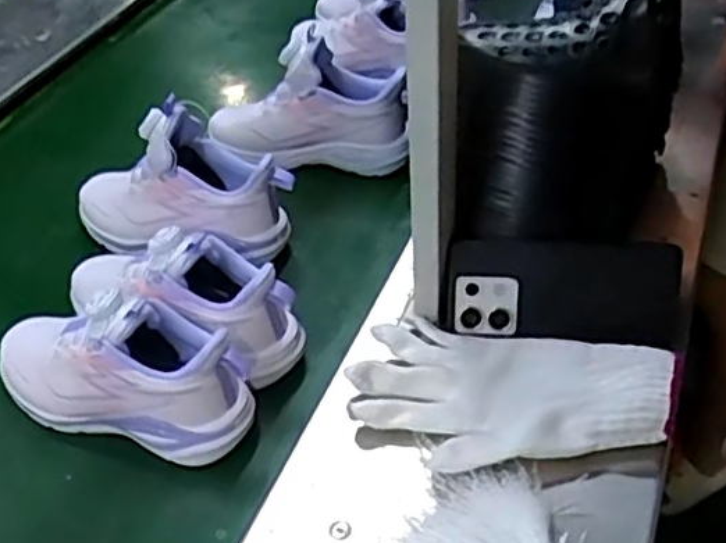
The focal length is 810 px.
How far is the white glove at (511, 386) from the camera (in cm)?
56.3
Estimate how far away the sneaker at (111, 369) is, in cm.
60.8
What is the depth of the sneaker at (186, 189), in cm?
74.9
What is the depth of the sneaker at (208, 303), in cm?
65.0
